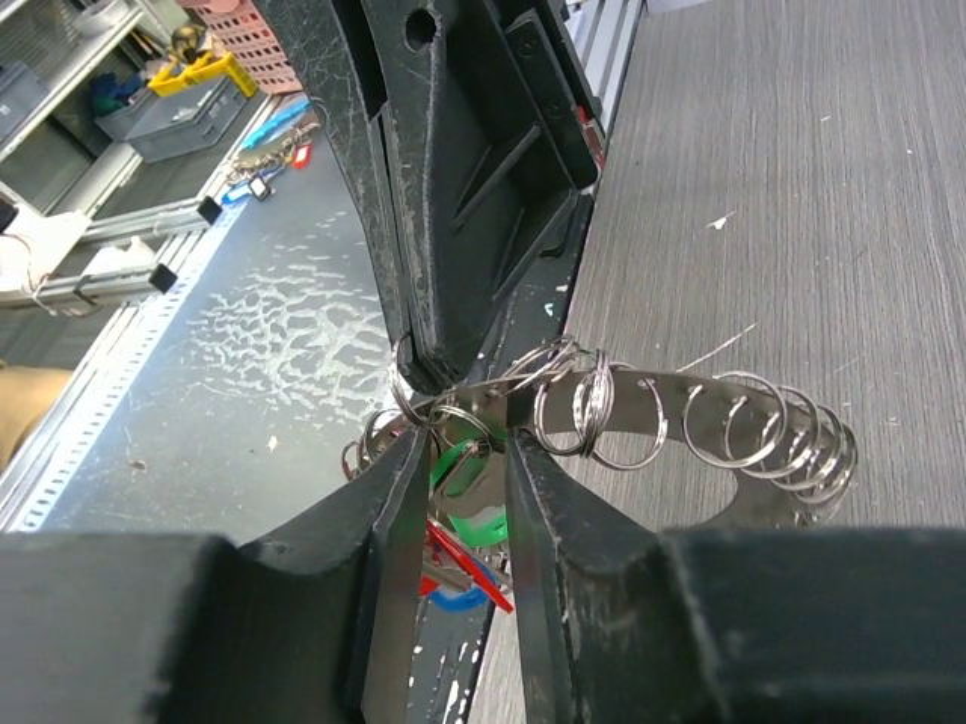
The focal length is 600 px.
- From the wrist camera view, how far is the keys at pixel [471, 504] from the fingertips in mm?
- 19 millimetres.
